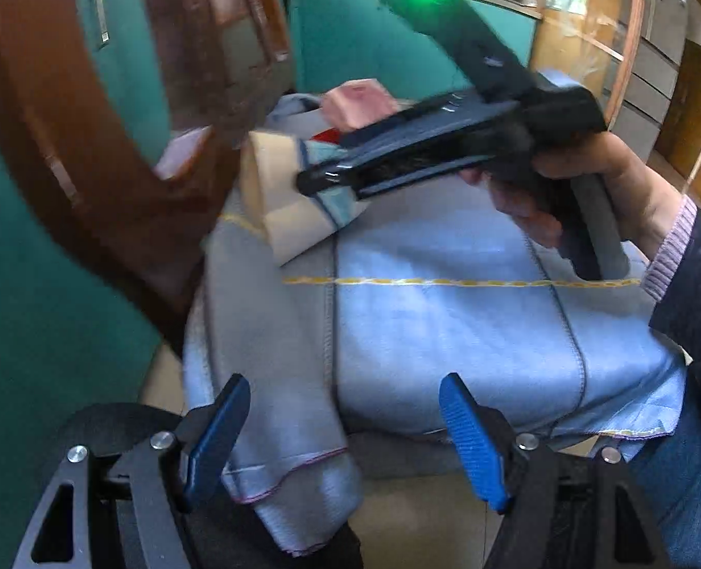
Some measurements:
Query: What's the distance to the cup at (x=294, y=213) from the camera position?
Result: 19.9 cm
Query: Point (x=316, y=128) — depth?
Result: 34.2 cm
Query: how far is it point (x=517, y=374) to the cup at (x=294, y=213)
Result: 17.0 cm
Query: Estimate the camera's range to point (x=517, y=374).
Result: 16.2 cm
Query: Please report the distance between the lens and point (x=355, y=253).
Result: 21.2 cm
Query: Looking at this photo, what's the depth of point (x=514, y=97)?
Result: 10.4 cm
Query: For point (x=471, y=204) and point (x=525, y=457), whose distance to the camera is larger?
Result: Point (x=471, y=204)
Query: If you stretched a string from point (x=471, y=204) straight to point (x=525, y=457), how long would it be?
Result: 23.1 cm
